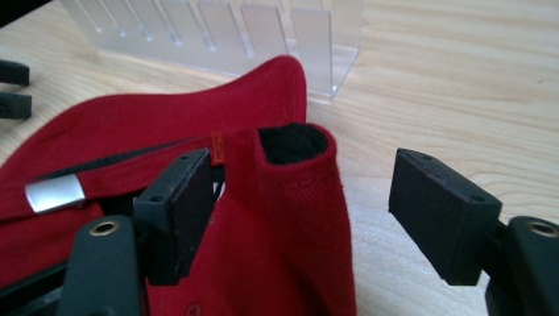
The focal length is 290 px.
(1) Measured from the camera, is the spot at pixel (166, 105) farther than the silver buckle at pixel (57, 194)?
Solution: yes
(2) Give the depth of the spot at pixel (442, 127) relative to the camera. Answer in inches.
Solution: 7.5 in
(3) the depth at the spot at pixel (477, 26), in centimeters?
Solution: 24.7 cm
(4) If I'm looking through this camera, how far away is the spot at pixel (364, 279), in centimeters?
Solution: 14.3 cm
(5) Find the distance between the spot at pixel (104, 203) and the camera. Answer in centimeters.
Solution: 18.0 cm
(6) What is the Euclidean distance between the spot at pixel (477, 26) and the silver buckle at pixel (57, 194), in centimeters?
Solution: 34.3 cm
